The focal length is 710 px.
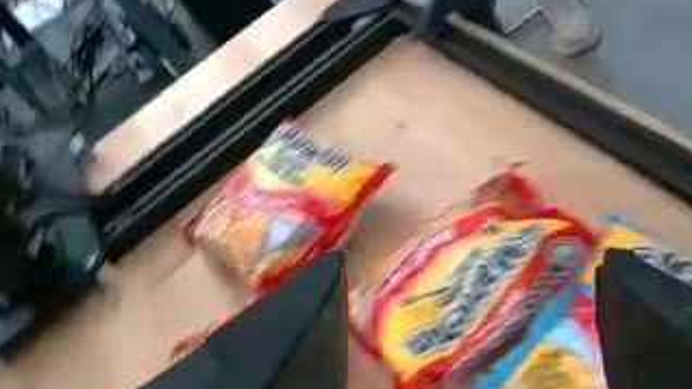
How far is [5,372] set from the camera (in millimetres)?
566

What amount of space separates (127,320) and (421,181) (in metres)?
0.24

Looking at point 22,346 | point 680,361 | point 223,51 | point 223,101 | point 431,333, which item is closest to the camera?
point 680,361

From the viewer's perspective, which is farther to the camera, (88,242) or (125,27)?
(125,27)

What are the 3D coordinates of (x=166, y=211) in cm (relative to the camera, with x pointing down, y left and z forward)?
(1.3, 14.3, 58.9)

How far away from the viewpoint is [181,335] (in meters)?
0.50

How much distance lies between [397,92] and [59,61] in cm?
269.2

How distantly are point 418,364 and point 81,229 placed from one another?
360 millimetres

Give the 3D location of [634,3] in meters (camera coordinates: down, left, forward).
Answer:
(-0.502, -0.756, 1.765)

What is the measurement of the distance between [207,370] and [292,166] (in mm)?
409

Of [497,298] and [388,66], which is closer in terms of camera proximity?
[497,298]

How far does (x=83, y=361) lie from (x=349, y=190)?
9.51 inches

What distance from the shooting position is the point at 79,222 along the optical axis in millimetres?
595

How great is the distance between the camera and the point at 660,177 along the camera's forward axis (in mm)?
371

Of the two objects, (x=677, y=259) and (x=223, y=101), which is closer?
(x=677, y=259)

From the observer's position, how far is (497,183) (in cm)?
40.7

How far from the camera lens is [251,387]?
67 mm

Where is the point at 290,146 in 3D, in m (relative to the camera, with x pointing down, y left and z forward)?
(-0.034, 0.037, 0.497)

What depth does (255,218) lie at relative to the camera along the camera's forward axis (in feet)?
1.51

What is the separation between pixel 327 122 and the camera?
0.57m

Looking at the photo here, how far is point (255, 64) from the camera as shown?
0.68 m

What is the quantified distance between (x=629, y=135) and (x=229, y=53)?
443 millimetres

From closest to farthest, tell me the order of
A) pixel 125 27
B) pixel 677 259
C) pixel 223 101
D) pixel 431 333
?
pixel 677 259 < pixel 431 333 < pixel 223 101 < pixel 125 27
